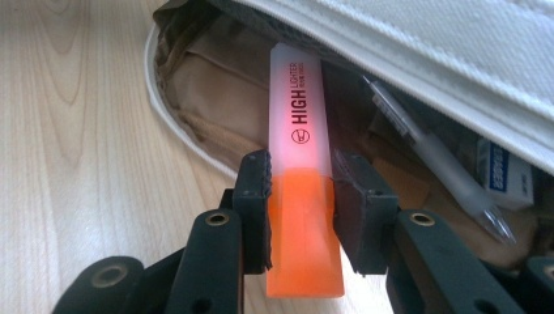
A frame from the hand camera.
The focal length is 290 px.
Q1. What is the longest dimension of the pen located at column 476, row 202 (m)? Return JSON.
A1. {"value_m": 0.099}

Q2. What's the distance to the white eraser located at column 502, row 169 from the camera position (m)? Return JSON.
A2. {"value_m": 0.124}

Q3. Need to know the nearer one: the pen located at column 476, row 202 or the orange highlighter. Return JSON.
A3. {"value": "orange highlighter"}

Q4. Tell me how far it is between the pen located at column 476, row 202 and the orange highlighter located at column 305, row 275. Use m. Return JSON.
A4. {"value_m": 0.091}

